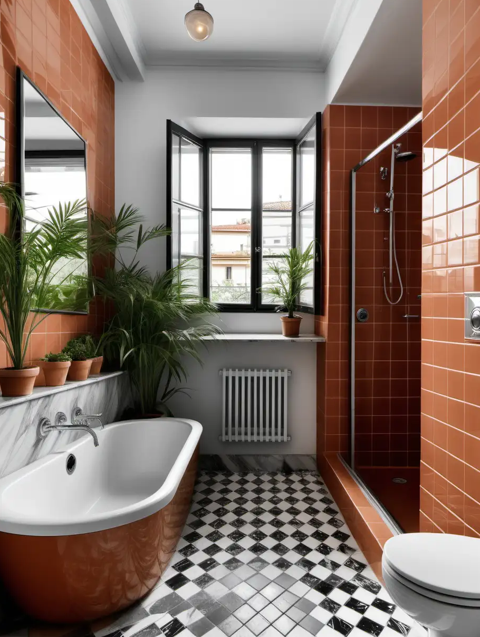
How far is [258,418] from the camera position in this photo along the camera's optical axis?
3050 millimetres

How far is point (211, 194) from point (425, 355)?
7.45 ft

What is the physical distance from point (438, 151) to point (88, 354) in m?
1.89

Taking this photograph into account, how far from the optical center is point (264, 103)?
2.93 m

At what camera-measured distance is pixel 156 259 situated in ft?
9.82

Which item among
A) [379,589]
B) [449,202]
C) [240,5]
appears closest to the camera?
[449,202]

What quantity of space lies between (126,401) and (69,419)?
0.81m

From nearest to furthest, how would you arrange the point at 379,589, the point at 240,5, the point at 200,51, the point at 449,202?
the point at 449,202, the point at 379,589, the point at 240,5, the point at 200,51

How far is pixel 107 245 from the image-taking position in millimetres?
2456

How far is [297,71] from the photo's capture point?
2.92m

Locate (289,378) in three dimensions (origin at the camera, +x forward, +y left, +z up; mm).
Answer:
(3054, -371, -450)

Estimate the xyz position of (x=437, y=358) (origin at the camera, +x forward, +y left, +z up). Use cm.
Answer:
(142, -69, -14)

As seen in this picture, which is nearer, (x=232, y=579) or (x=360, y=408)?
(x=232, y=579)

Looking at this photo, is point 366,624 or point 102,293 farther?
point 102,293

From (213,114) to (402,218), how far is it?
1523 millimetres

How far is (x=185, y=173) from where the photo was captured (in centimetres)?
302

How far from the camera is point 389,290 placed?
274 cm

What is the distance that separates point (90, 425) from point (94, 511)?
0.42m

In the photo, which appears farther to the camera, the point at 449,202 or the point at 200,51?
the point at 200,51

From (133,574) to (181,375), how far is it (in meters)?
1.68

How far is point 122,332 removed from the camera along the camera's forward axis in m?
2.46

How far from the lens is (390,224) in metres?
2.73

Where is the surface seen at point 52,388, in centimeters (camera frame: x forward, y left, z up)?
(176, 81, -30)
